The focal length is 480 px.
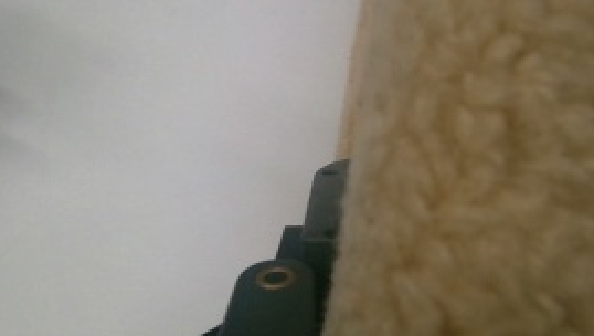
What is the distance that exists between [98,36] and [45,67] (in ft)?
0.10

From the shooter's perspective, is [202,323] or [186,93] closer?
[202,323]

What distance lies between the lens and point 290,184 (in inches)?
7.41

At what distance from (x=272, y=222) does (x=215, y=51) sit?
9.6 centimetres

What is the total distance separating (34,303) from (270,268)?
0.483 ft

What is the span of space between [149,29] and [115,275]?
128 millimetres

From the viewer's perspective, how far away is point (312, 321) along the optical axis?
70 millimetres

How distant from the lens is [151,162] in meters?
0.21

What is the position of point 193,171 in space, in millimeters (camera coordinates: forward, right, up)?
(203, -41, -1)

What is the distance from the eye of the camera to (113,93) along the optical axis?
237 millimetres

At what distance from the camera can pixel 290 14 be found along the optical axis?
234 mm

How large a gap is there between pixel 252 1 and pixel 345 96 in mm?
82

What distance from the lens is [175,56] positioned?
0.24 meters

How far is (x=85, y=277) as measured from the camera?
192 mm

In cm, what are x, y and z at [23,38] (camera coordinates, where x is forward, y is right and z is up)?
(27.5, -14.3, 6.8)

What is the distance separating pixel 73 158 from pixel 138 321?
8.5 cm

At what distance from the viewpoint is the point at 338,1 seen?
0.23m

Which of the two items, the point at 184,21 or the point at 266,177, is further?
the point at 184,21

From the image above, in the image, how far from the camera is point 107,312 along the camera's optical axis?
0.18 meters

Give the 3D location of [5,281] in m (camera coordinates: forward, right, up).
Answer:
(0.201, -0.111, -0.044)
